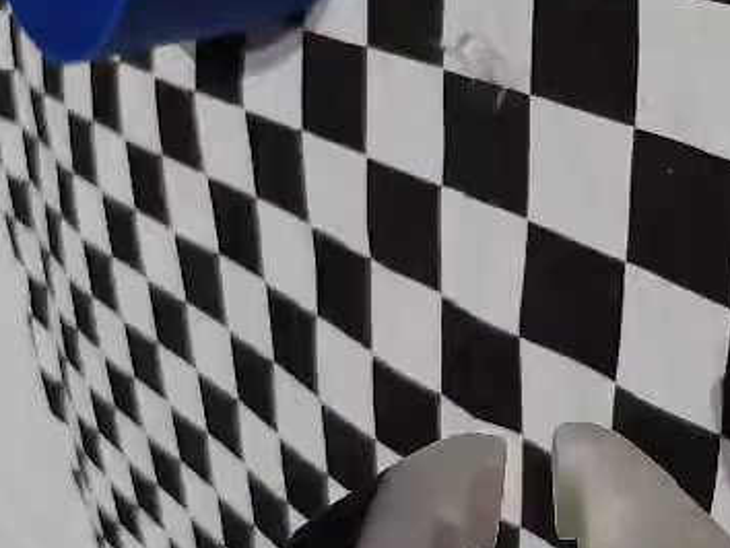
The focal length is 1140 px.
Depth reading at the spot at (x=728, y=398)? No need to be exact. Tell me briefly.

Roughly 15 centimeters from the viewpoint.

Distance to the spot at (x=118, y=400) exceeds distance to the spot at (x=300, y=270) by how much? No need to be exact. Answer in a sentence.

My estimate is 12 centimeters.

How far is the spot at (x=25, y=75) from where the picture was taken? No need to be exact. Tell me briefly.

Close to 34 centimeters.

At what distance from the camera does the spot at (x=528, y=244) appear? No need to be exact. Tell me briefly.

Depth: 17 centimeters.

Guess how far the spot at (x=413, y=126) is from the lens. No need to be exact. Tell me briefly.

About 19 centimeters from the camera.

